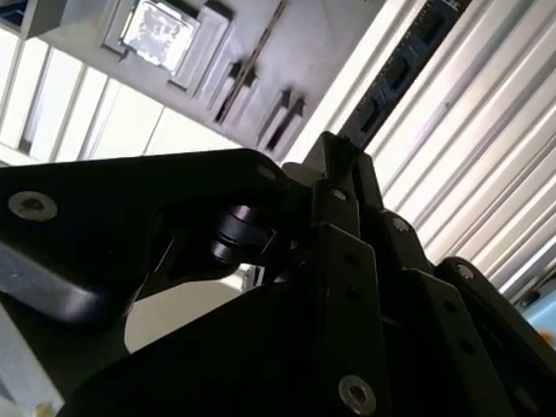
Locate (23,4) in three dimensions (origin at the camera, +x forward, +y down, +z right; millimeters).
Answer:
(263, -110, -137)

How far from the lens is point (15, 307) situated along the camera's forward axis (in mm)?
71

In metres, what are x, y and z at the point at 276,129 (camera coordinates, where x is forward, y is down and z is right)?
(0.295, -0.049, -0.001)

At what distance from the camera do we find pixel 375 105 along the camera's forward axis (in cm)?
14.8

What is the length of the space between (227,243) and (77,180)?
35mm

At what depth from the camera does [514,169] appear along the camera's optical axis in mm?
326

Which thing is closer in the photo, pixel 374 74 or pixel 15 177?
pixel 15 177

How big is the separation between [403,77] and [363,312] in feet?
0.28

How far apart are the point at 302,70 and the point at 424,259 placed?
208 millimetres

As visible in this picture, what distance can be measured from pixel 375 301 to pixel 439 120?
257 millimetres

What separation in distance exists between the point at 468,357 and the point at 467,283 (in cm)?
3.5

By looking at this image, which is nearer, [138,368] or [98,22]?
[138,368]

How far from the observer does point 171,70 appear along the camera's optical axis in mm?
291

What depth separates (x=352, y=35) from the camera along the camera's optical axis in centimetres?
28.2

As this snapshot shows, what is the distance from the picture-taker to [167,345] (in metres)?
0.07

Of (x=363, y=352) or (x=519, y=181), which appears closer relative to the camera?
(x=363, y=352)

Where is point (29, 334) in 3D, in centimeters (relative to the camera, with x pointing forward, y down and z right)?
(6.9, 1.7, -3.4)

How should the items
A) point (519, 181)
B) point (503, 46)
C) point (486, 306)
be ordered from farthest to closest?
point (519, 181)
point (503, 46)
point (486, 306)

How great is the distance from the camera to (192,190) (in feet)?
0.31

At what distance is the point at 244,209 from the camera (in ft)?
0.34

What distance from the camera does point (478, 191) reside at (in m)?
0.34

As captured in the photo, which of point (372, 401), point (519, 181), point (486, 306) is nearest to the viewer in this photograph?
point (372, 401)
